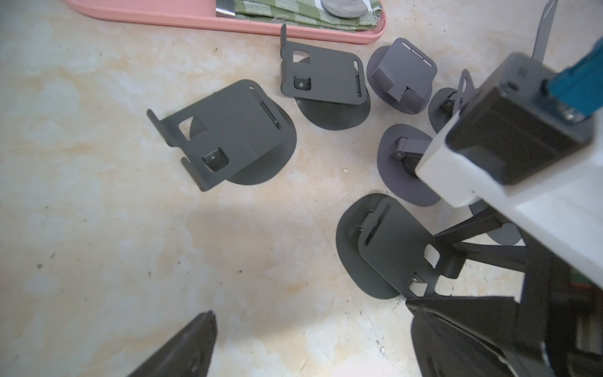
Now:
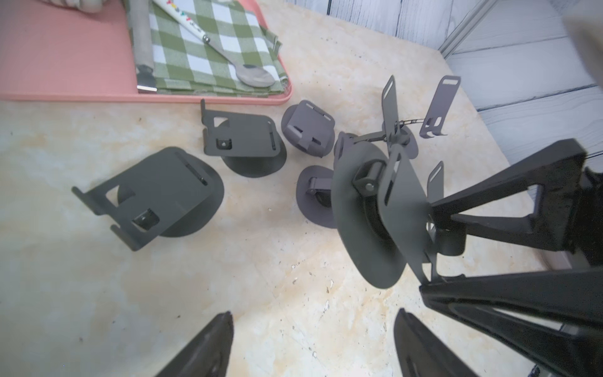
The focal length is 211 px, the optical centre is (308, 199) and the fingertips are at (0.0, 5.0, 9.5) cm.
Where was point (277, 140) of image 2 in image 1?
[363, 86]
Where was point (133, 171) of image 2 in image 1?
[206, 103]
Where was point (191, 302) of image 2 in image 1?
[253, 258]
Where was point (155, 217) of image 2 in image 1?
[224, 157]
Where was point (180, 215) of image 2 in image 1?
[250, 160]
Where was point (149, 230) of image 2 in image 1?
[217, 172]
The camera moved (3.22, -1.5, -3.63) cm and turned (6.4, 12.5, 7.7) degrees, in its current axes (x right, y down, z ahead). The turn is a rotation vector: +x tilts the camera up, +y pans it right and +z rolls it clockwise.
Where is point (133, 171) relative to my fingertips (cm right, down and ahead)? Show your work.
Match in image 1: (206, 103)
Lens distortion: small, but non-square pixels can throw off triangulation
Depth by eye ≈ 18.1 cm
Right of the camera = (x - centre x) × depth / focal length = (133 - 308) × 18.1 / 211 = -15.0 cm
Down from the camera = (y - centre y) × depth / focal length = (171 - 199) × 18.1 / 211 = -2.4 cm
Offset = (right, down, depth) - fingertips = (-15.0, -2.4, 18.1) - (0.0, 5.0, 9.5) = (-15.0, -7.4, 8.6) cm
Between the fingers? no
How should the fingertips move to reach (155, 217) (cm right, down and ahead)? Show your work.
Match in image 1: (224, 157)
Lens distortion: small, but non-square pixels can throw off triangulation
Depth by eye ≈ 17.9 cm
Right of the camera ≈ -13.1 cm
Down from the camera ≈ 1.4 cm
Offset = (right, down, depth) - fingertips = (-13.1, 1.4, 17.9) - (0.0, 5.0, 9.5) = (-13.1, -3.6, 8.4) cm
Between the fingers? no
